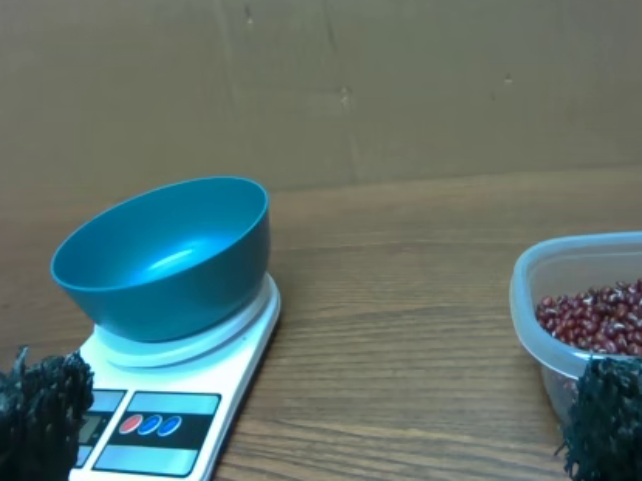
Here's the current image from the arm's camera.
- Looking at the bowl seen at (x=170, y=226), how wide is it (centimetres)?
- About 13.7 cm
- Camera-to-white scale range (centimetres)?
- About 34.6 cm
- Quick one: depth of the bowl seen at (x=170, y=226) (centimetres)?
- About 46.6 cm
